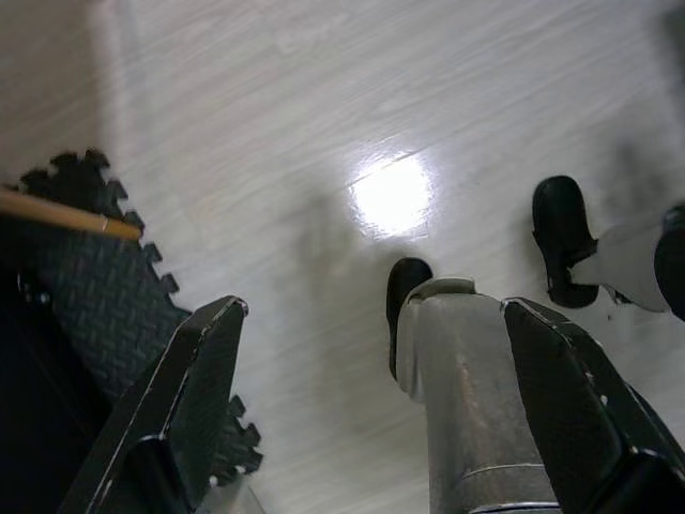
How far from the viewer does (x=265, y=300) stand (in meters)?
0.65

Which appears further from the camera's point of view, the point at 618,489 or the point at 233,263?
the point at 233,263

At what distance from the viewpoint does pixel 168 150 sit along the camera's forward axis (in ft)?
2.09

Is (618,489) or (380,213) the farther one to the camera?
(380,213)

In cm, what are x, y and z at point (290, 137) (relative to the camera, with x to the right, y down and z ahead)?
(-8.0, -16.6, 62.8)

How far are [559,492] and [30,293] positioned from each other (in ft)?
2.29

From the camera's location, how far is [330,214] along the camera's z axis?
2.081 ft

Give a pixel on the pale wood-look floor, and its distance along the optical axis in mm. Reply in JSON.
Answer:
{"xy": [322, 129], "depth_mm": 624}

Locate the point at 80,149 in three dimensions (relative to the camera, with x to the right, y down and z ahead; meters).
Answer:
(-0.391, -0.153, 0.642)

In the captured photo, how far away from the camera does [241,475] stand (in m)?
0.66

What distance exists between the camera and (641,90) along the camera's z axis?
60.5 centimetres

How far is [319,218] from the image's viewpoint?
63.6 centimetres

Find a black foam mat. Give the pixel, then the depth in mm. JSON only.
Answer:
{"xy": [97, 290], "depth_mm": 629}

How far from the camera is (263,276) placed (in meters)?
0.65

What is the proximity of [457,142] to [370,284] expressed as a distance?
0.24m

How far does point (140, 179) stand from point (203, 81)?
0.17 metres

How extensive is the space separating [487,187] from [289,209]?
0.28m

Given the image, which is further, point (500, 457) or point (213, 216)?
point (213, 216)

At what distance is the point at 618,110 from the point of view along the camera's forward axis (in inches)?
23.94
